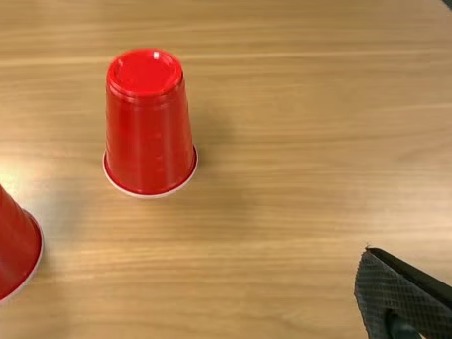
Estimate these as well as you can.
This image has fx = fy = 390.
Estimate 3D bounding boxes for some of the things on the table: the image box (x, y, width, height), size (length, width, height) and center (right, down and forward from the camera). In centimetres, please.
red plastic cup: [103, 50, 94, 147]; [7.4, 7.3, 11.5]; [-6.7, -3.2, 33.9] cm

